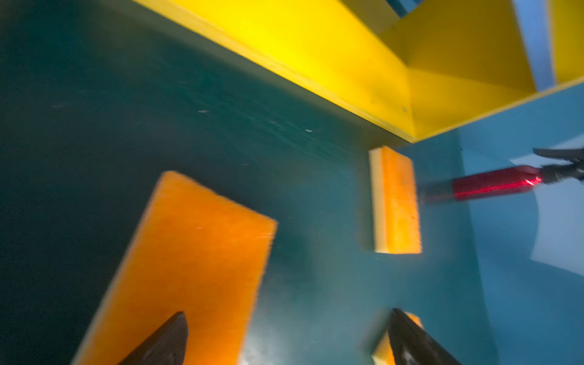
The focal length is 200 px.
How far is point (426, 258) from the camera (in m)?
0.30
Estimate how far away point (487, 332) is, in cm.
43.1
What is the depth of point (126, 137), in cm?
11.0
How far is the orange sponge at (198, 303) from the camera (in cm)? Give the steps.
Physical span ≈ 7.0 cm
Opposite edges: (120, 266), (246, 326)
Apparent span = √((246 − 120)² + (326 − 266)²) = 140 px
Depth = focal length × physical span ÷ apparent span = 200 × 7.0 ÷ 140 = 10.0 cm
